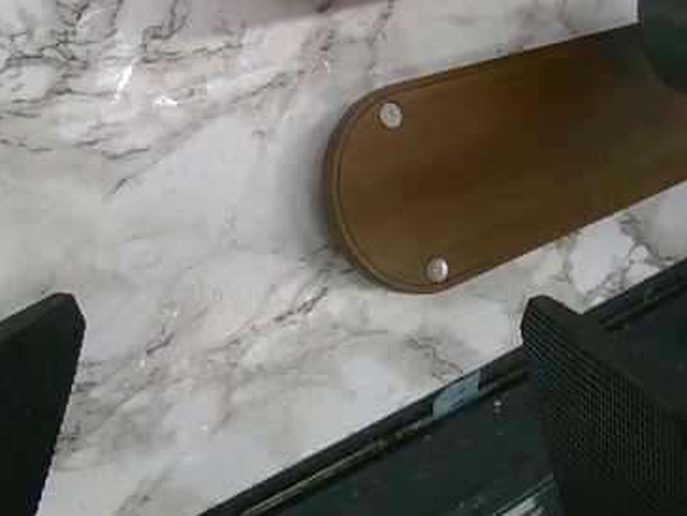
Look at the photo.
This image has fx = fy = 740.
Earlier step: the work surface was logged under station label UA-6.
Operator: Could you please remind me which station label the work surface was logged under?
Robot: Station label UA-6.
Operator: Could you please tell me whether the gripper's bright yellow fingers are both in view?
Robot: Both fingers are partly in view, but they are black rather than yellow.
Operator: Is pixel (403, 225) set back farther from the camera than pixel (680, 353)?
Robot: no
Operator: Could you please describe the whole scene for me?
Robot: A long brown object with a rounded end and two round metal fasteners lies on a white and grey marble-patterned surface. Two black, textured gripper fingers show at the left and right edges. A dark edge or frame runs diagonally along the lower right, with a small pale blue patch on it.
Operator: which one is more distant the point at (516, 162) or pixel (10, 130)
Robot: the point at (516, 162)
